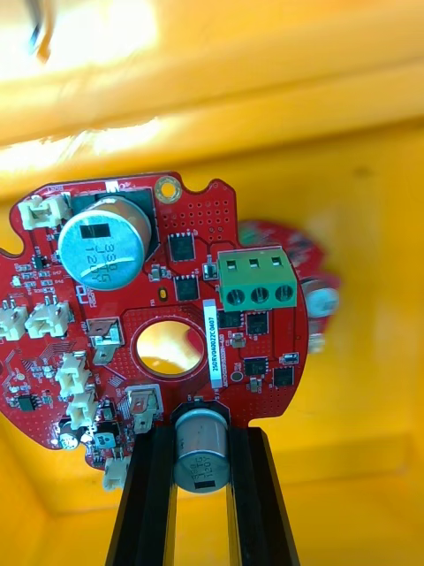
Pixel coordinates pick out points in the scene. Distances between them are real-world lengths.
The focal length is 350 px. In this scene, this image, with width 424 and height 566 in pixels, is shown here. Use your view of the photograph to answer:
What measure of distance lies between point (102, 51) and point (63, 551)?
1.138 feet

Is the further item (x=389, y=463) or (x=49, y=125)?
(x=389, y=463)

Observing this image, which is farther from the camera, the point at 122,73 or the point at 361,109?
the point at 122,73

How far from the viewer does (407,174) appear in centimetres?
17.6

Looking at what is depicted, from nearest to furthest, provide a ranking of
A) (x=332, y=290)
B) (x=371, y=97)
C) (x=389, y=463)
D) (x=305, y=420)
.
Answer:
(x=371, y=97) < (x=332, y=290) < (x=305, y=420) < (x=389, y=463)

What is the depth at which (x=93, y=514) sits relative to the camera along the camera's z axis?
292mm

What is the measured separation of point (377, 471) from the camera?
27.4cm

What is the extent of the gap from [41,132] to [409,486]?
34.6 centimetres

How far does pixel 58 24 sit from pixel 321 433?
0.29 meters

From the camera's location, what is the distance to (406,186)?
0.587 feet

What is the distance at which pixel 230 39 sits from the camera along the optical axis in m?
0.15

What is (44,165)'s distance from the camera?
0.559 feet

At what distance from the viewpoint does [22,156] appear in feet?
0.55

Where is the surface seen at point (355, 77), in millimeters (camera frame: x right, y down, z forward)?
(44, -57, 100)

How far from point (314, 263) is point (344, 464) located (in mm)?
181

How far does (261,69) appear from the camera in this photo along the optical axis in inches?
3.91

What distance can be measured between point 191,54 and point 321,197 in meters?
0.09

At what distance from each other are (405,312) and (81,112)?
0.698 feet

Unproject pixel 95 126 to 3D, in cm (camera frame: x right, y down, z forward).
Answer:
(-5.1, -7.0, 16.3)

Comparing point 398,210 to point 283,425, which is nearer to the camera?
point 398,210

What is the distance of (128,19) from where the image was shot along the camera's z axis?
0.15 m

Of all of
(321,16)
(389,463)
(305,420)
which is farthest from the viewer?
(389,463)

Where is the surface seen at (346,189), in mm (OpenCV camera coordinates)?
(74, -44, 179)
